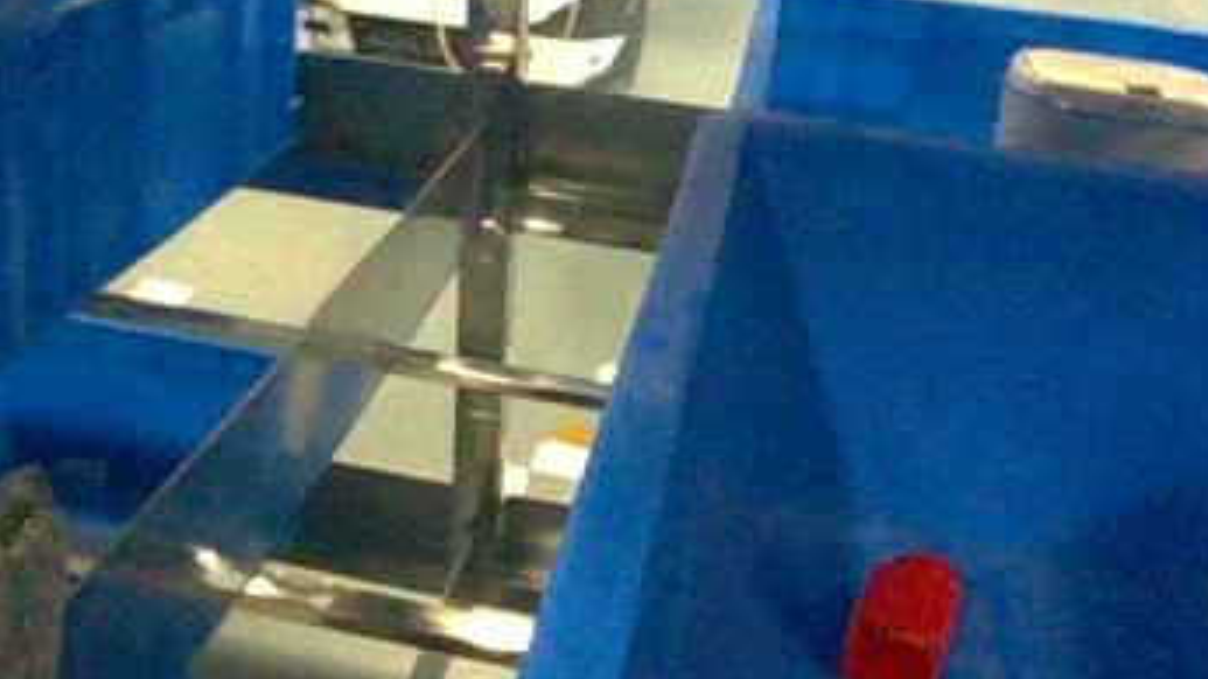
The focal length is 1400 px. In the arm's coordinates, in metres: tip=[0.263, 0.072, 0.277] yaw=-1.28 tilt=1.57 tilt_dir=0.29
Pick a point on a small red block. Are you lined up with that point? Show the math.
Small red block: at (908, 607)
Going straight down, the gripper lands: below the image
Offset right in the image ~ 0.136 m
Offset up in the image ~ 0.280 m
Image right, in the arm's axes = (cos(yaw), sin(yaw)) = (cos(-1.28), sin(-1.28)) = (0.287, -0.958)
Image up, in the arm's axes = (-sin(yaw), cos(yaw)) = (0.958, 0.287)
Move = offset right * image right + offset up * image up = 0.136 * (0.287, -0.958) + 0.280 * (0.958, 0.287) = (0.307, -0.050) m
Target = tip + move = (0.263, 0.072) + (0.307, -0.050) = (0.570, 0.022) m
Distance to move = sqrt(0.307**2 + (-0.050)**2) = 0.311 m
Lined up (within 0.02 m)? 0.311 >= 0.02, so no
